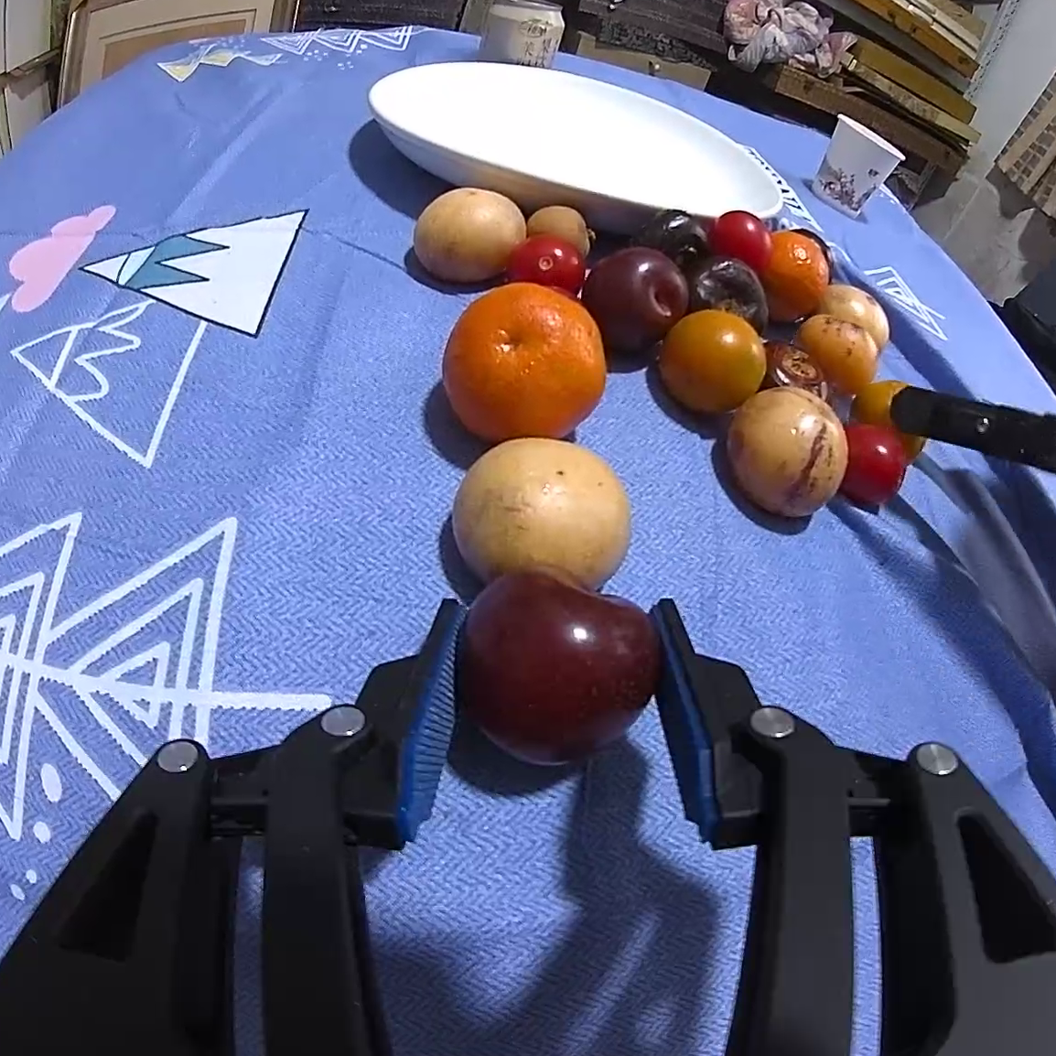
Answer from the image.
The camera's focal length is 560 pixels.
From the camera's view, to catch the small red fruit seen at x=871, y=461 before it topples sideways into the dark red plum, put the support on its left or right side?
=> left
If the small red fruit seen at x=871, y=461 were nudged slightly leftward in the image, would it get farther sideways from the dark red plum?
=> no
